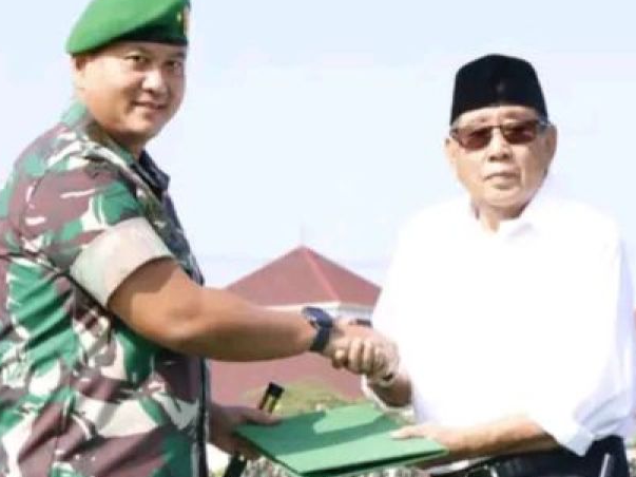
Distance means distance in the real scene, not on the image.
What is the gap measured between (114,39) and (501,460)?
120cm

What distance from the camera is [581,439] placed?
447 cm

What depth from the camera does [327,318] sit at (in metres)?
4.05

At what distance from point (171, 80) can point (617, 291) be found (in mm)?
1065

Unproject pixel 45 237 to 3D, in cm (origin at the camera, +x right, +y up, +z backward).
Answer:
(-46, 0, -388)

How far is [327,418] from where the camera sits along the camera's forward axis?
163 inches

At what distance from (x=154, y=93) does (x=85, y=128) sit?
0.13 meters

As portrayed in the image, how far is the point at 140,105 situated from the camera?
3980mm

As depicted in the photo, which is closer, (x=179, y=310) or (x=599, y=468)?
(x=179, y=310)

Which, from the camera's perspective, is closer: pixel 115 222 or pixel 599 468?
pixel 115 222

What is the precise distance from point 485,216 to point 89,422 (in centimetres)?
120

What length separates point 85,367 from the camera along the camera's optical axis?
3.85m

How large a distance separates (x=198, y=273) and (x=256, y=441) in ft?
1.03

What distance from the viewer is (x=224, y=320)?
3.83 meters

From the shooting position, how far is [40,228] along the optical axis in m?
3.89

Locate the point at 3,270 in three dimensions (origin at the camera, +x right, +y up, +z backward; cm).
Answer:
(-54, -6, -398)

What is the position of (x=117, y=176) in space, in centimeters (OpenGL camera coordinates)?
(-34, 10, -392)

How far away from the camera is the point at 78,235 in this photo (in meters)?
3.84

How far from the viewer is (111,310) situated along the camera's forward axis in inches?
151

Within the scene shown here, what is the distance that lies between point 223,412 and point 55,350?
44cm
